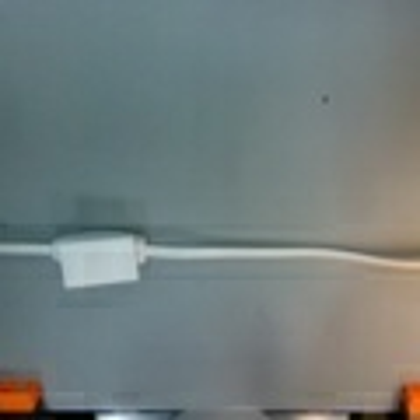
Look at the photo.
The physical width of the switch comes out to 3.4 cm.
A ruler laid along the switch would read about 5.0 cm.
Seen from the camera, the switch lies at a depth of 31.9 cm.
